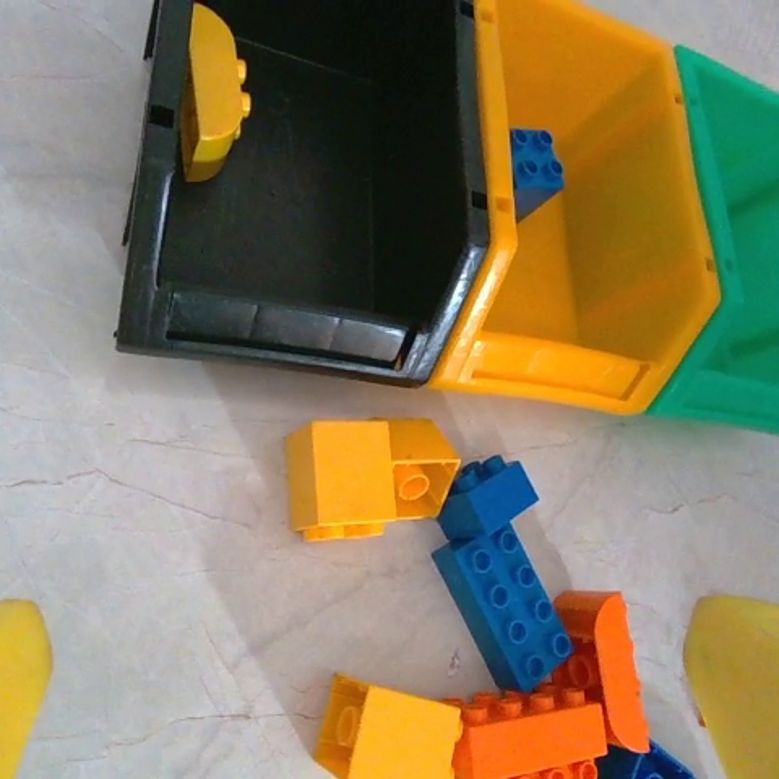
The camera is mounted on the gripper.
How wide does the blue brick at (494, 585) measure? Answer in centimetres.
I'd put it at 3.6 cm.
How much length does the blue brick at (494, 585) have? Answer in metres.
I'd say 0.062 m.
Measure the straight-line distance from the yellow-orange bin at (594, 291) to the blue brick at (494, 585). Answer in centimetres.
My estimate is 16.5 cm.
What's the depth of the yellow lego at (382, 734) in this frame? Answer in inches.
It's 8.5 in away.
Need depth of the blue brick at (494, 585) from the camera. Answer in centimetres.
Roughly 25.9 cm.
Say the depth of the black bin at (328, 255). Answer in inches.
11.4 in, roughly.
